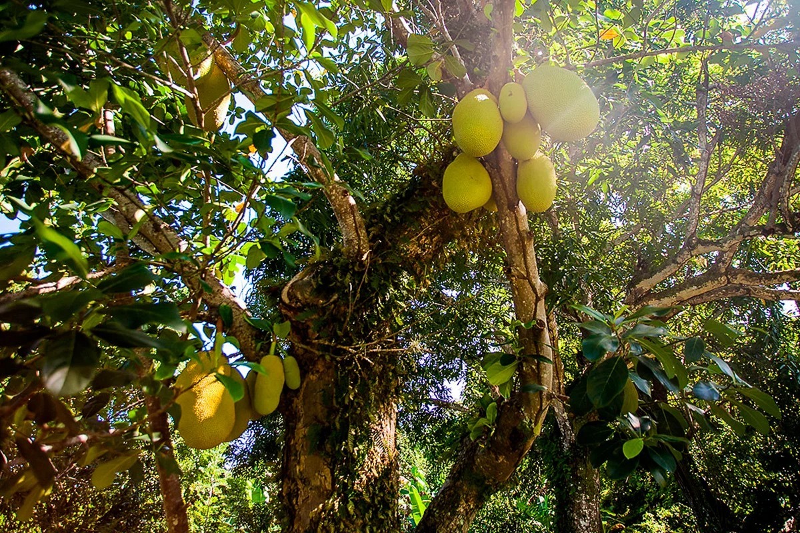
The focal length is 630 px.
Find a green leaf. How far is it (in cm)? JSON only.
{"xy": [148, 315], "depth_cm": 119.1}
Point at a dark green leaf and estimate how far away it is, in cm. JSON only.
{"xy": [69, 364], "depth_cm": 111.0}
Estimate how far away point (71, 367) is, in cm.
111.0
